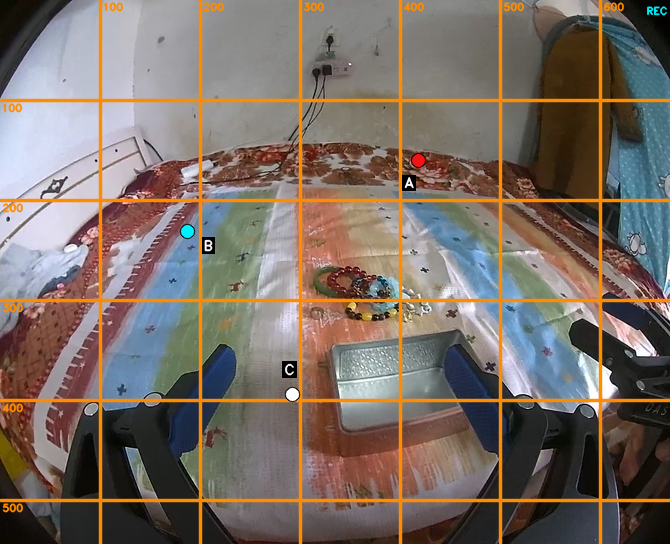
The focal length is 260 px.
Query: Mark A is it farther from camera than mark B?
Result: Yes
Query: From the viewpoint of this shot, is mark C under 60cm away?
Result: Yes
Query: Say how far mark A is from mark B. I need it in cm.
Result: 94.1
